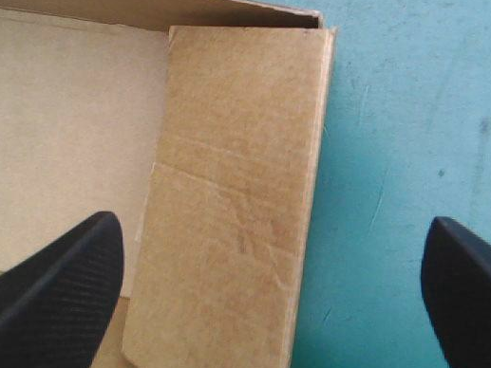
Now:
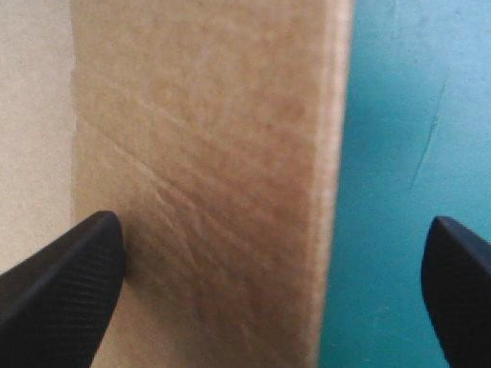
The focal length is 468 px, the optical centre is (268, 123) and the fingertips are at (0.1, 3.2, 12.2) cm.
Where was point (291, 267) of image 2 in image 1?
[296, 207]
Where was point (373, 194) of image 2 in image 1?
[344, 235]
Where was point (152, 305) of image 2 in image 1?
[207, 257]
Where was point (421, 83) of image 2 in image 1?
[373, 166]
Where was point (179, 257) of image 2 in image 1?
[229, 224]
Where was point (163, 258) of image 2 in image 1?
[218, 228]
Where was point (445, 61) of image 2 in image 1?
[387, 154]
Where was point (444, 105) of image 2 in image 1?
[387, 181]
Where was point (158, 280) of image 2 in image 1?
[213, 241]
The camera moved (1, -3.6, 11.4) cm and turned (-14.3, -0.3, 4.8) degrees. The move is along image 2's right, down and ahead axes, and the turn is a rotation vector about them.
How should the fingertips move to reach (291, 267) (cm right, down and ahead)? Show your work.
In image 1: (296, 207)
Lens distortion: small
Without the rotation = (296, 207) rotated by (14.3, 0.3, -4.8) degrees = (300, 87)
Parallax in y = 87 - 267 = -180 px
Pixels from centre = 87 - 123 = -36 px
Depth = (focal length * move down - pixels from centre * move ahead) / parallax = (468 * (-3.6) - (-36) * 11.4) / (-180) = (-1684.8 - (-410.4)) / (-180) = -1274.4 / (-180) = 7.1 cm
Right of the camera = (x - centre x) * depth / focal length = (291 - 268) * 7.1 / 468 = 0.3 cm
Down from the camera = (y - centre y) * depth / focal length = (267 - 123) * 7.1 / 468 = 2.2 cm
Offset = (right, down, depth) - fingertips = (0.3, 2.2, 7.1) - (0.1, 3.2, 12.2) = (0.2, -1.0, -5.1) cm
Between the fingers? no
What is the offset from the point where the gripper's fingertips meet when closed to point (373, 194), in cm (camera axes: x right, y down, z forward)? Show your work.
In image 1: (344, 235)
Lens distortion: small
Without the rotation = (344, 235) rotated by (14.3, 0.3, -4.8) degrees = (349, 110)
Parallax in y = 110 - 194 = -84 px
Pixels from centre = 110 - 123 = -13 px
Depth = (focal length * move down - pixels from centre * move ahead) / parallax = (468 * (-3.6) - (-13) * 11.4) / (-84) = (-1684.8 - (-148.2)) / (-84) = -1536.6 / (-84) = 18.3 cm
Right of the camera = (x - centre x) * depth / focal length = (373 - 268) * 18.3 / 468 = 4.1 cm
Down from the camera = (y - centre y) * depth / focal length = (194 - 123) * 18.3 / 468 = 2.8 cm
Offset = (right, down, depth) - fingertips = (4.1, 2.8, 18.3) - (0.1, 3.2, 12.2) = (4.0, -0.4, 6.1) cm
Between the fingers? no
